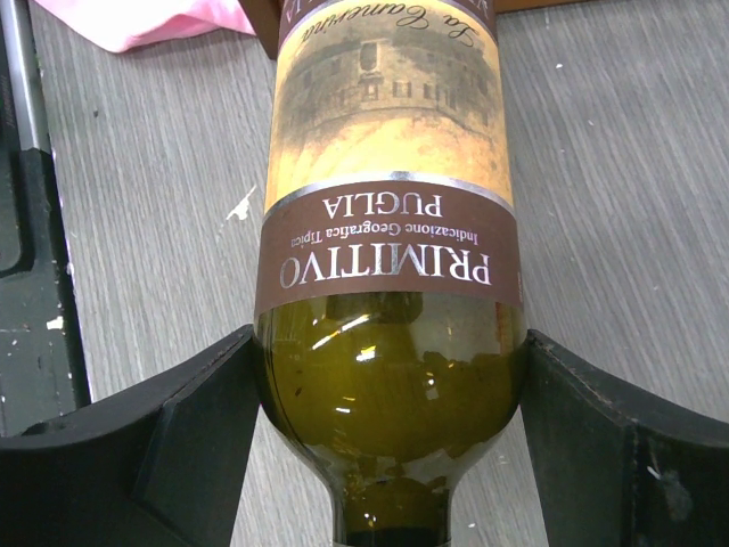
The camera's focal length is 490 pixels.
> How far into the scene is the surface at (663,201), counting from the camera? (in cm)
24.2 cm
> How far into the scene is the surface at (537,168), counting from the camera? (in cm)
25.4 cm
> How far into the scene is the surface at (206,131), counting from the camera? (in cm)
28.3 cm
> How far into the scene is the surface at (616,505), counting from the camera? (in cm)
7.7 cm
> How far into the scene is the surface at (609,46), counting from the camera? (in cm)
26.0 cm
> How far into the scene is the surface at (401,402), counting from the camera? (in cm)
10.2 cm
